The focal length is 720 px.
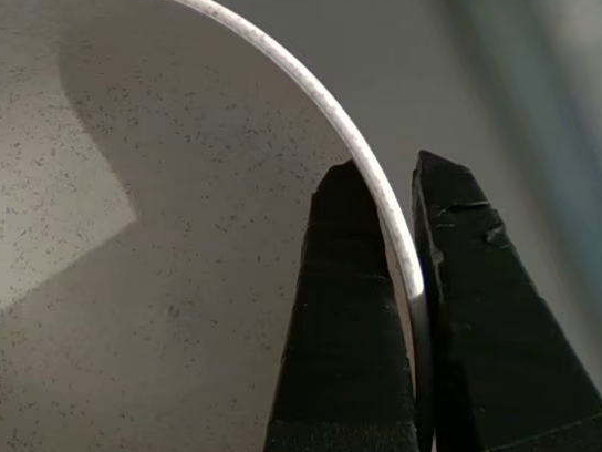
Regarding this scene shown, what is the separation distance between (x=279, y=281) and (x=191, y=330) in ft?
0.081

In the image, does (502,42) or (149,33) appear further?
(502,42)

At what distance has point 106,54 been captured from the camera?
0.148 m

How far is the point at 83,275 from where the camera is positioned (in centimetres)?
17.4

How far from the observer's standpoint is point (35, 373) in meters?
0.174

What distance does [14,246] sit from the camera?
6.85 inches

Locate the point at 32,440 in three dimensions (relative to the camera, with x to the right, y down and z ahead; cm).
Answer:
(-6.1, 4.9, 16.8)

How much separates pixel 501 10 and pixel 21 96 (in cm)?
13.9

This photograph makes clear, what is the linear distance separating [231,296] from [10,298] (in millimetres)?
55

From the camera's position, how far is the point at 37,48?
0.148 meters

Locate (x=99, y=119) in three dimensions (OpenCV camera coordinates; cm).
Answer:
(-4.4, -2.4, 16.1)

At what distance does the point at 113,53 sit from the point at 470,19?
118 mm

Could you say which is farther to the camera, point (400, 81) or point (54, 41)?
point (400, 81)

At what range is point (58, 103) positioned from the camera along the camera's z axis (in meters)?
0.159

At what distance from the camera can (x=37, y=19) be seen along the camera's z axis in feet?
0.461

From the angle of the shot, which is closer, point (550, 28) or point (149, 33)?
point (149, 33)

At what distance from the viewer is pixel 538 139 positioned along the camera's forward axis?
9.04 inches

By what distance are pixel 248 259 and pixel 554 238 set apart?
129 millimetres

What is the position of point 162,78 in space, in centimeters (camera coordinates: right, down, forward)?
(-2.8, -3.0, 15.0)

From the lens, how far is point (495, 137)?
0.235m

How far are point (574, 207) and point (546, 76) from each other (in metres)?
0.046
